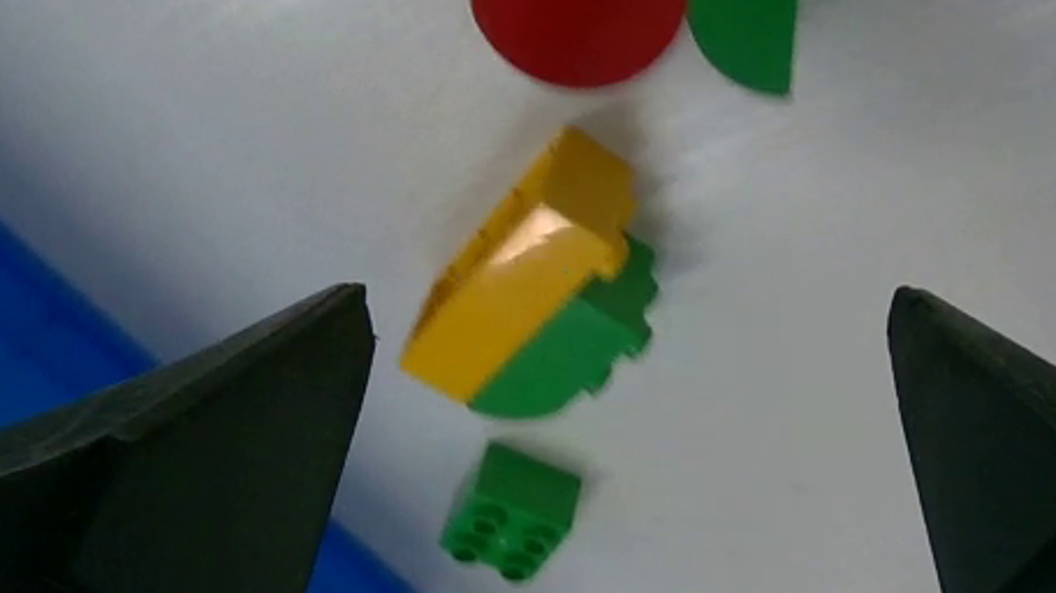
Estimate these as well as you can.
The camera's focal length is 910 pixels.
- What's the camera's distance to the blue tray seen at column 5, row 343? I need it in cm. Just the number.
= 23
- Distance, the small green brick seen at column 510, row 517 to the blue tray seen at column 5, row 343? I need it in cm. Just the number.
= 14
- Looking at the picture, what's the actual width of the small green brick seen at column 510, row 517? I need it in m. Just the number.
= 0.03
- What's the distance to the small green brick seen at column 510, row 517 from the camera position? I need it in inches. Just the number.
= 10
